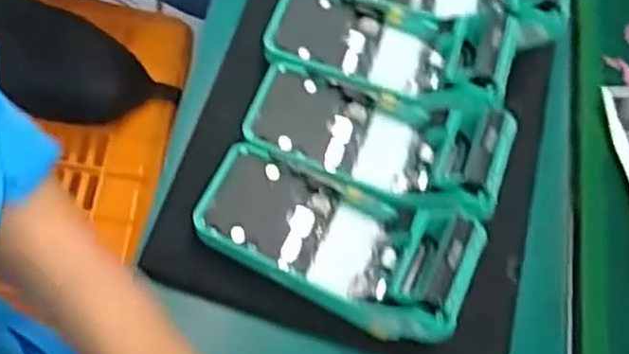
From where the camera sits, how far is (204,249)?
459 mm

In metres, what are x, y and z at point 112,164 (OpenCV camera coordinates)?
(-0.235, -0.015, 0.806)

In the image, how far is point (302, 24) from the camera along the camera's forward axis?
0.548 metres

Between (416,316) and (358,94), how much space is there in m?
0.181

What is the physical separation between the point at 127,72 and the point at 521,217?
488mm

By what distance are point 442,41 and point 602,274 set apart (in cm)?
20.4

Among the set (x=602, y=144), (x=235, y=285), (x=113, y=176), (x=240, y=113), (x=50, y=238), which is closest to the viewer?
(x=50, y=238)

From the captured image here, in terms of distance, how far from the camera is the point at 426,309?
1.365 feet

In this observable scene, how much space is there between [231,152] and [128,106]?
393 millimetres

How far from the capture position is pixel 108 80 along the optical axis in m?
0.809

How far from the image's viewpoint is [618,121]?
1.875 ft

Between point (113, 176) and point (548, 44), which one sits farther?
point (113, 176)

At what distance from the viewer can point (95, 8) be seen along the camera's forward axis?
2.919 feet

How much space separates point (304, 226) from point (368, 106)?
0.363 feet

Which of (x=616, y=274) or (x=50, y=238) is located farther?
(x=616, y=274)

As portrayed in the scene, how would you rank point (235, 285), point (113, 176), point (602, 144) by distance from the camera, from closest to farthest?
point (235, 285) → point (602, 144) → point (113, 176)

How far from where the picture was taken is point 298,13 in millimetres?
551

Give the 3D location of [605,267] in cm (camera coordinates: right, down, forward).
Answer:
(20.7, 6.5, 52.7)

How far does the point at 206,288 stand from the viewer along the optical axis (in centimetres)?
46.0

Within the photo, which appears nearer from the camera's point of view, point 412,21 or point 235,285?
point 235,285

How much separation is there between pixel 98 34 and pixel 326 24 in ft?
1.133

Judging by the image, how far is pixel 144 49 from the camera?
917 millimetres

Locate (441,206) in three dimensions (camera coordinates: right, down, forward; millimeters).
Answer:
(80, 19, 458)
